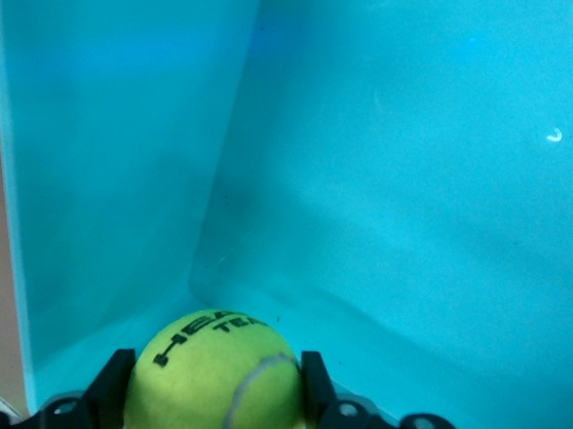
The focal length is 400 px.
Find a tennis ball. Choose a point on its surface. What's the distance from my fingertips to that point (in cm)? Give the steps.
Where the fingertips would meet: pixel (220, 368), depth ~ 16.4 cm
Tennis ball: pixel (214, 397), depth ~ 12.3 cm
Ahead = object depth - fingertip depth = 12.3 - 16.4 = -4.1 cm
Right of the fingertips ~ 0.1 cm
Down from the fingertips ~ -0.6 cm
Distance = sqrt(ahead**2 + right**2 + down**2) = sqrt((-4.1)**2 + 0.1**2 + (-0.6)**2) = 4.1 cm
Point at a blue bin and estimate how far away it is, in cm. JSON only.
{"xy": [328, 156], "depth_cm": 16.4}
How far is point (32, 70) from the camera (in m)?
0.09
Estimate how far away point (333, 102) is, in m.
0.15
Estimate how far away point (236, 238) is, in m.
0.20
